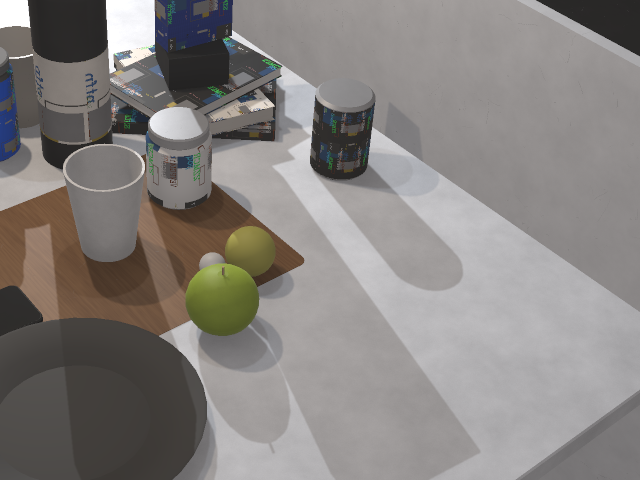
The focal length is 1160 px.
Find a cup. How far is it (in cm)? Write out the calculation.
Location: (105, 209)
Opposite edges: (104, 144), (104, 261)
Size in pixels = 261 − 144 = 117 px
True size ≈ 13.1 cm
Depth = focal length × true size ÷ size in pixels = 1160 × 13.1 ÷ 117 = 129.9 cm
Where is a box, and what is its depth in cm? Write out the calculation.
Location: (194, 65)
Opposite edges: (159, 66), (228, 63)
Size in pixels = √((228 − 159)² + (66 − 63)²) = 69 px
True size ≈ 9.1 cm
Depth = focal length × true size ÷ size in pixels = 1160 × 9.1 ÷ 69 = 153.0 cm
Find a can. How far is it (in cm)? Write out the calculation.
Location: (342, 128)
Opposite edges: (338, 180), (346, 78)
Size in pixels = √((346 − 338)² + (180 − 78)²) = 102 px
True size ≈ 12.7 cm
Depth = focal length × true size ÷ size in pixels = 1160 × 12.7 ÷ 102 = 144.4 cm
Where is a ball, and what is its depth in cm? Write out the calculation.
Location: (250, 250)
Opposite edges: (229, 237), (272, 261)
Size in pixels = √((272 − 229)² + (261 − 237)²) = 49 px
True size ≈ 5.5 cm
Depth = focal length × true size ÷ size in pixels = 1160 × 5.5 ÷ 49 = 130.2 cm
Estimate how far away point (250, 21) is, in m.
1.886
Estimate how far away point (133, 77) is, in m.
1.513
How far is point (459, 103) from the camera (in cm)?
157.7
